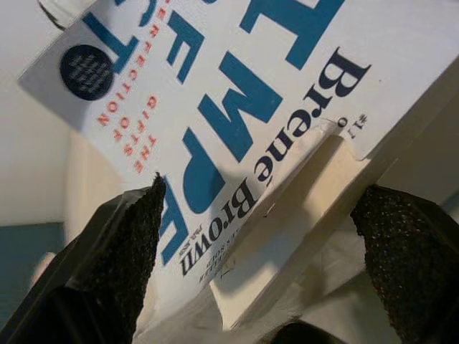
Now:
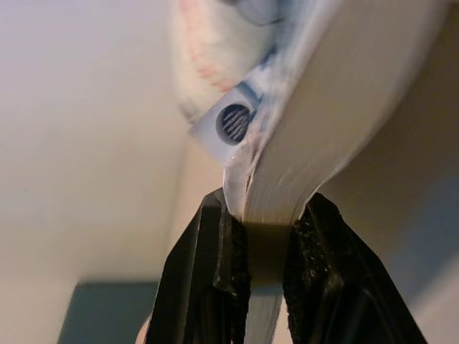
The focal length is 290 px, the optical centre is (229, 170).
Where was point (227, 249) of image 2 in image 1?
moved
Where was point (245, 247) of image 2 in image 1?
on the gripper
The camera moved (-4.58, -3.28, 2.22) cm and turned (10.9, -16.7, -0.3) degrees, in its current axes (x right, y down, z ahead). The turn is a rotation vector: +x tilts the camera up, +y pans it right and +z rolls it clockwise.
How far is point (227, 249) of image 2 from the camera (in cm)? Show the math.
Same point in image 1: it moved, so can't triangulate
Depth by eye ~ 6.4 cm
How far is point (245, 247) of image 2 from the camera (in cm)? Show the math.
Same point in image 1: it moves with the camera, so can't triangulate
Depth by eye ~ 6.7 cm
